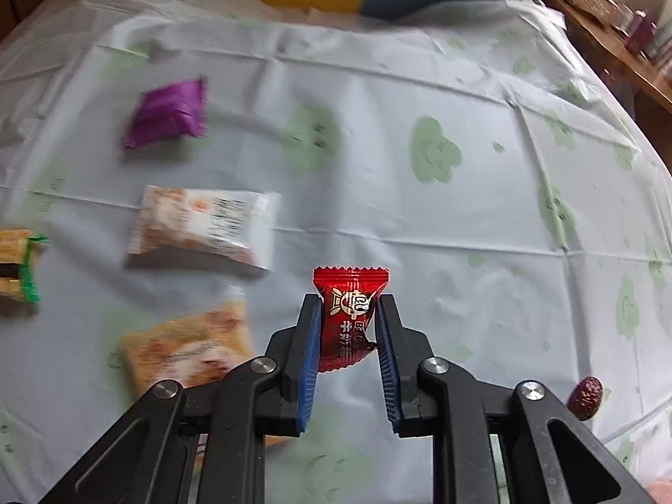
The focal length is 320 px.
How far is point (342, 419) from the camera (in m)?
0.148
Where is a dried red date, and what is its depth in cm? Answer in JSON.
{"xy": [585, 397], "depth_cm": 15.0}
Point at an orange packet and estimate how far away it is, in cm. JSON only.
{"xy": [188, 347], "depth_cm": 13.6}
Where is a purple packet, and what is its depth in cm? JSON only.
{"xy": [167, 112], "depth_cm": 19.3}
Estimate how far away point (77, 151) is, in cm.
19.0
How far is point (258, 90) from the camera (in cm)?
24.7
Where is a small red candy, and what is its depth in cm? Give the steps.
Position in the image: (350, 313)
Edges: (350, 267), (350, 365)
Apparent size = 365 - 267 = 98 px
Actual size ≈ 3.7 cm
Depth = focal length * actual size / apparent size = 320 * 3.7 / 98 = 12.1 cm
